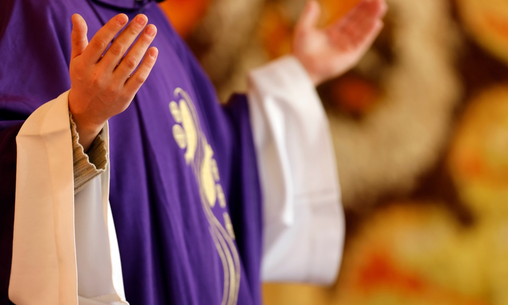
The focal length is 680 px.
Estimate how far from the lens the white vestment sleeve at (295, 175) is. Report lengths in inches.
38.2 inches
